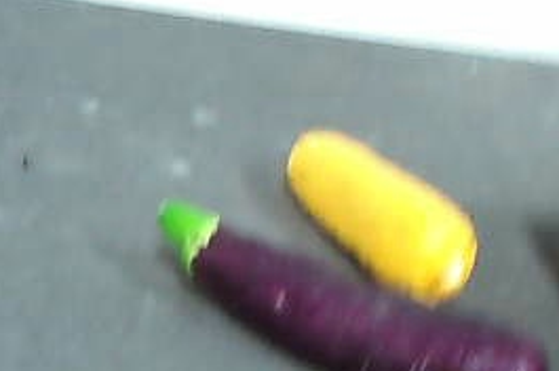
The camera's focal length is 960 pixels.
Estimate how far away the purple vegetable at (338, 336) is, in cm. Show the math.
Actual size ≈ 3.6 cm
Endpoints: (325, 369), (359, 283)
Apparent size = √((359 − 325)² + (369 − 283)²) = 92 px
Distance = focal length × actual size ÷ apparent size = 960 × 3.6 ÷ 92 = 37.6 cm
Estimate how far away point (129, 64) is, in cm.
61.4
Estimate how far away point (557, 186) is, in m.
0.58
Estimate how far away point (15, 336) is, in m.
0.36
